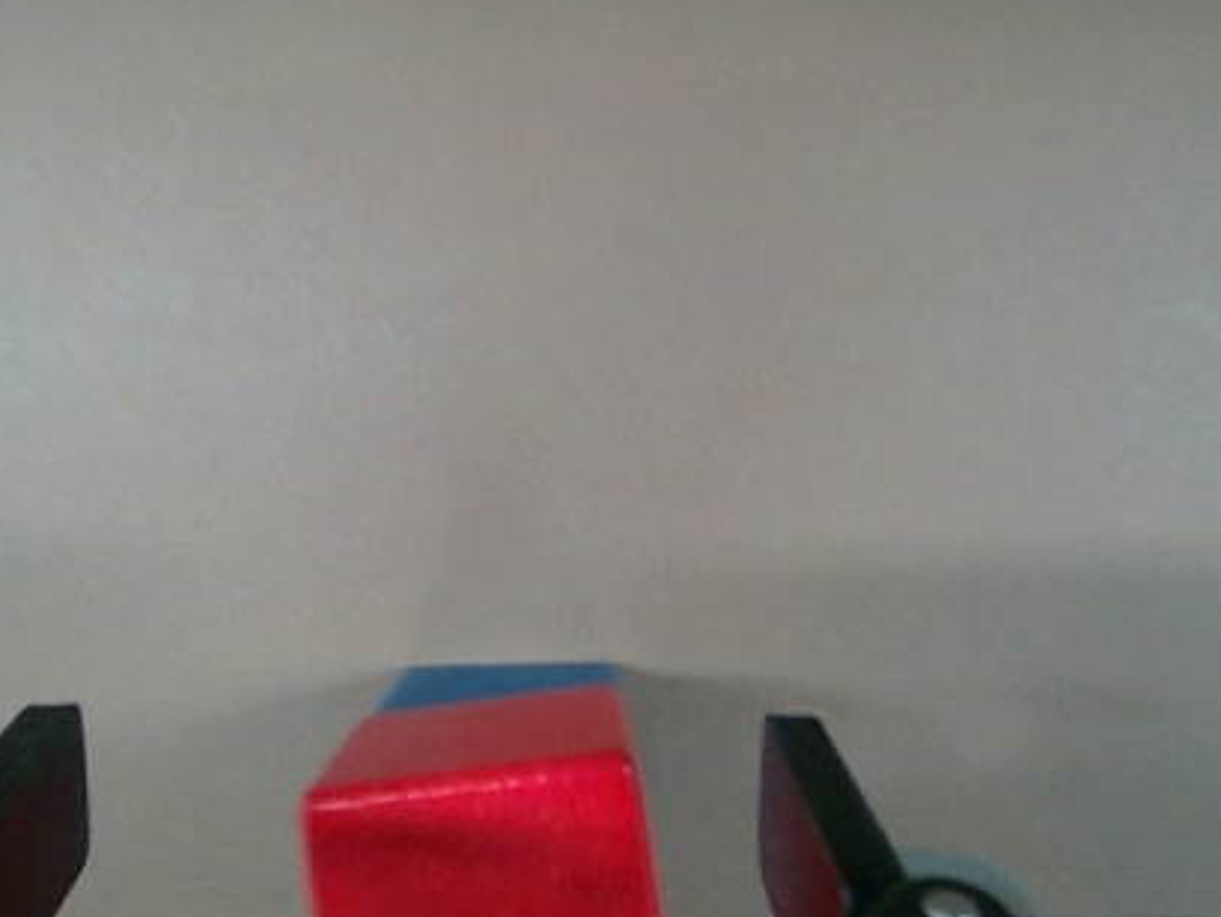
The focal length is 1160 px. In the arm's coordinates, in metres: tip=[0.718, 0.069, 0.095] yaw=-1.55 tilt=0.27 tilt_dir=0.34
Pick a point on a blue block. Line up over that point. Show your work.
Blue block: at (427, 683)
Where the gripper would land: (498, 645)
Error right in the image: about -0.015 m
Error up in the image: about -0.007 m
Image right, in the arm's axes = (cos(yaw), sin(yaw)) = (cos(-1.55), sin(-1.55)) = (0.021, -1.000)
Image up, in the arm's axes = (-sin(yaw), cos(yaw)) = (1.000, 0.021)
Move = error right * image right + error up * image up = -0.015 * (0.021, -1.000) + (-0.007) * (1.000, 0.021) = (-0.007, 0.015) m
Goal = tip + move = (0.718, 0.069) + (-0.007, 0.015) = (0.711, 0.084) m
Distance to move = sqrt((-0.007)^2 + 0.015^2) = 0.017 m
Lined up before the move (within 0.02 m)? 0.017 < 0.02, so yes
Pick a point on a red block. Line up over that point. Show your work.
Red block: at (480, 870)
Where the gripper would land: (498, 645)
Error right in the image: about 0.006 m
Error up in the image: about -0.020 m
Image right, in the arm's axes = (cos(yaw), sin(yaw)) = (cos(-1.55), sin(-1.55)) = (0.021, -1.000)
Image up, in the arm's axes = (-sin(yaw), cos(yaw)) = (1.000, 0.021)
Move = error right * image right + error up * image up = 0.006 * (0.021, -1.000) + (-0.020) * (1.000, 0.021) = (-0.020, -0.006) m
Goal = tip + move = (0.718, 0.069) + (-0.020, -0.006) = (0.698, 0.063) m
Distance to move = sqrt((-0.020)^2 + (-0.006)^2) = 0.021 m
Lined up before the move (within 0.02 m)? 0.021 >= 0.02, so no
